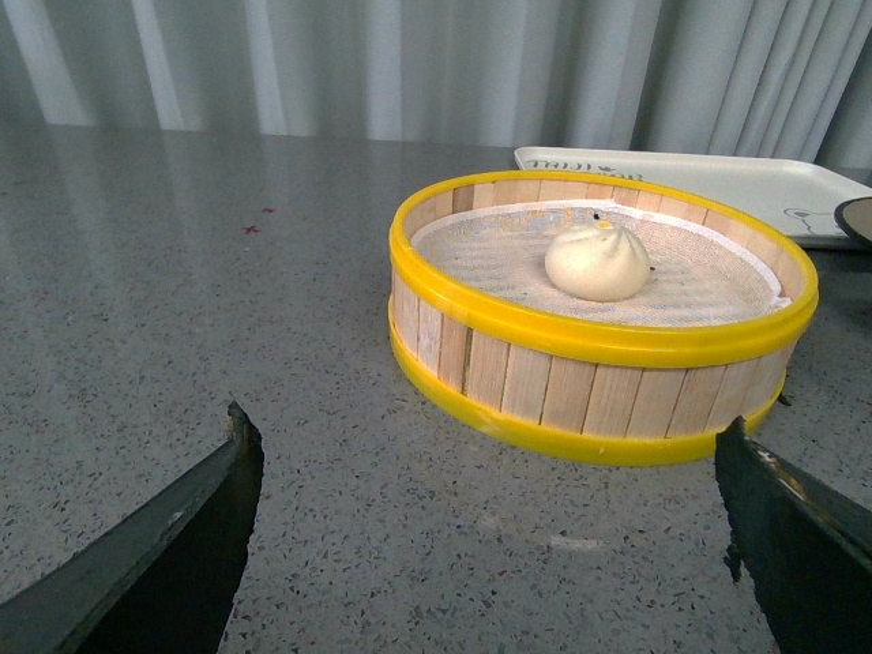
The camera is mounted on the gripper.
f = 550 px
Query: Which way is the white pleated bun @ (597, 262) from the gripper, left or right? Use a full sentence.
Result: Horizontally, the white pleated bun @ (597, 262) is offset from the gripper to the right.
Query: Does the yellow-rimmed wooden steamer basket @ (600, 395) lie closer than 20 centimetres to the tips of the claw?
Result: Yes
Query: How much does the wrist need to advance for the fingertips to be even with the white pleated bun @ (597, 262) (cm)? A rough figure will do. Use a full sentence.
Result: Measured along the approach axis, the fingertips are short of the white pleated bun @ (597, 262) by 19 centimetres.
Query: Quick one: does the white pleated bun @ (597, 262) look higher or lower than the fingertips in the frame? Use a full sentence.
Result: The white pleated bun @ (597, 262) is higher in the frame.
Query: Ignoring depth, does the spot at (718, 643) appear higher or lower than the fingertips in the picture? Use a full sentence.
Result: In the picture, the spot at (718, 643) appears lower than the fingertips.
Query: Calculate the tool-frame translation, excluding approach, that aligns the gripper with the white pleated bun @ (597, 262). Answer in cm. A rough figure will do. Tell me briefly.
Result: Shift 8 centimetres right and 4 centimetres down.
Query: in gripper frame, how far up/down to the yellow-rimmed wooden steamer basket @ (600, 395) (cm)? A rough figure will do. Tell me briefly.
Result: Move the gripper 6 centimetres down.
